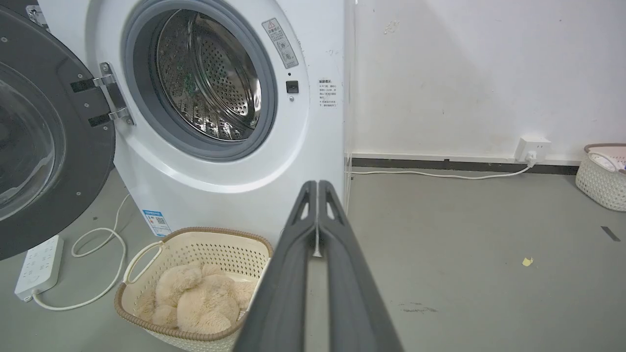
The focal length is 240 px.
depth of the point at (100, 286)
Answer: That's 66.6 cm.
How far back is the point at (534, 127) relative to the point at (238, 243), as seen by the camera?
Answer: Approximately 26.4 cm.
Is the separation between the point at (412, 284) and the camera under 40 cm? (yes/no)
Answer: No
